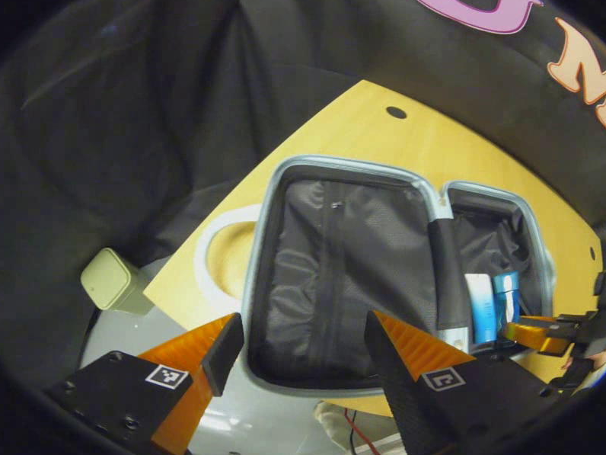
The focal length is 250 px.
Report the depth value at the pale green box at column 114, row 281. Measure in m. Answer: ~0.62 meters
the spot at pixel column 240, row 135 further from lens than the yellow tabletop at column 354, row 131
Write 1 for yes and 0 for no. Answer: 1
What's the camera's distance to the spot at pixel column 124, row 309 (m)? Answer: ~0.68 meters
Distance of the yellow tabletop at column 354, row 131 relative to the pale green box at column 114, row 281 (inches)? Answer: ~34 inches
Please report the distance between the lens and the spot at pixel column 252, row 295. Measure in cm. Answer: ~21 centimeters
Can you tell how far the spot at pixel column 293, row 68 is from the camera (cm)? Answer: ~61 centimeters
